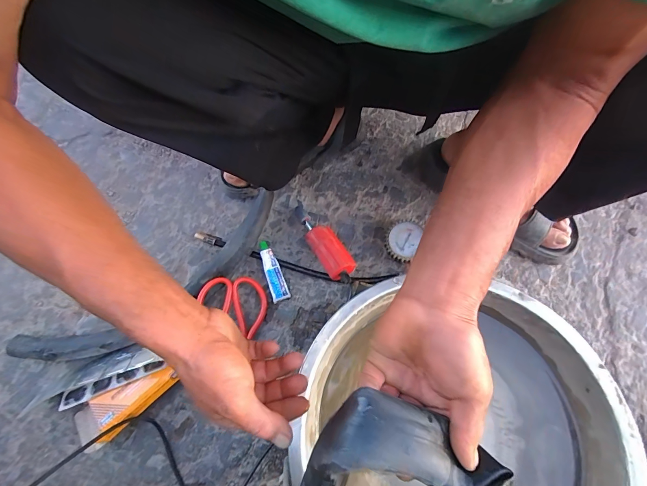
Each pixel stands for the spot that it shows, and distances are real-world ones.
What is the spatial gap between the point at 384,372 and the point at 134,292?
214mm

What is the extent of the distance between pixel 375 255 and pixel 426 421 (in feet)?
1.05

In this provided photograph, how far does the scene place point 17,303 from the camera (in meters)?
0.53

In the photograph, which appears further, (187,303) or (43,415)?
(43,415)

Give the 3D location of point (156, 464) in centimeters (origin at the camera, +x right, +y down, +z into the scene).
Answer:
(-22.9, 30.4, 44.4)

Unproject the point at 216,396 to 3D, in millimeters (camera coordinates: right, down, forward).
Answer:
(-82, 118, 249)

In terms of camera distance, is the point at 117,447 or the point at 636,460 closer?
the point at 636,460

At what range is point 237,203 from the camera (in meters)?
0.59

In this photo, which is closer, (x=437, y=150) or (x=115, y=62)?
(x=115, y=62)

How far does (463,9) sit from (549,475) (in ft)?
1.69

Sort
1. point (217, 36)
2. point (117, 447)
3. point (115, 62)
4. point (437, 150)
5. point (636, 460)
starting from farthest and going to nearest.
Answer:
point (437, 150)
point (117, 447)
point (636, 460)
point (217, 36)
point (115, 62)

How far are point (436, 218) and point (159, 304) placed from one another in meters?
0.24

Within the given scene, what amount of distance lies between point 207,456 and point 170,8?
511mm

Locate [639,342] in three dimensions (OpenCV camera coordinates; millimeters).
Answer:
(473, 149, 484)

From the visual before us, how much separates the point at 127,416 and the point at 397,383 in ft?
1.23

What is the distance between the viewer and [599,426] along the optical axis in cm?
37.9

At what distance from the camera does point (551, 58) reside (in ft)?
0.88

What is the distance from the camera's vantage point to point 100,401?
17.76 inches

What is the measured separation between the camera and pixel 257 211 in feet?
1.72

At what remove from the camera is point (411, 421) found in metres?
0.24

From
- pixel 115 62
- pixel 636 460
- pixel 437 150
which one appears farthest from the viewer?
pixel 437 150

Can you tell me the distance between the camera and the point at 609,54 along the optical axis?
234mm

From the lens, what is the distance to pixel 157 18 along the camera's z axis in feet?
0.71
